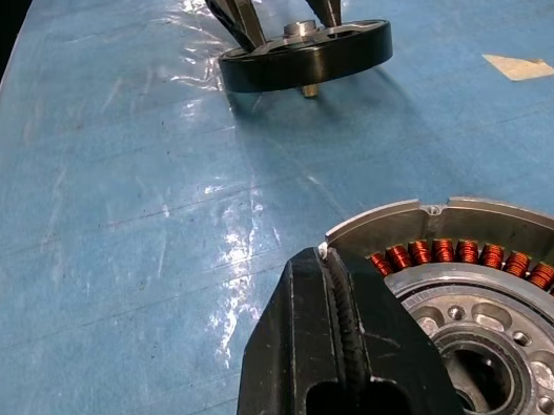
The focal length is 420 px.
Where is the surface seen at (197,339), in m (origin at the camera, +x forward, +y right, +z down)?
(0.138, -0.027, 0.045)

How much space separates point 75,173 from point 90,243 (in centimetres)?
5.0

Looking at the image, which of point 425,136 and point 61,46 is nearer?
point 425,136

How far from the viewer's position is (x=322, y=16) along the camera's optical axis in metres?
0.211

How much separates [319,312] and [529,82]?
205 millimetres

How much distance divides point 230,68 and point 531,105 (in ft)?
0.471

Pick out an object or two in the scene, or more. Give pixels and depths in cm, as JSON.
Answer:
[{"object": "motor housing", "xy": [490, 302], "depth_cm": 10.6}]

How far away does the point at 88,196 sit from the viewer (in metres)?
0.191

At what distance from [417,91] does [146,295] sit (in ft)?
0.533

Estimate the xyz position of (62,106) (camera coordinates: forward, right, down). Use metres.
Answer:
(0.248, -0.128, -0.060)

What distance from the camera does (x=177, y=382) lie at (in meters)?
0.129

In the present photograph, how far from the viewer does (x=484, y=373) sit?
10.3 cm

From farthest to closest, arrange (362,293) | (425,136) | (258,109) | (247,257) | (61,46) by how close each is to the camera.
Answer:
(61,46)
(258,109)
(425,136)
(247,257)
(362,293)

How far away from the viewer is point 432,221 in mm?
122

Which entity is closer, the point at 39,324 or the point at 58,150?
the point at 39,324

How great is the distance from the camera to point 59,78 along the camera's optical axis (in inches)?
10.72

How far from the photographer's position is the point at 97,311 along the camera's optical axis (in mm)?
149

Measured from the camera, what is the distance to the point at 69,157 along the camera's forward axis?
0.214 metres
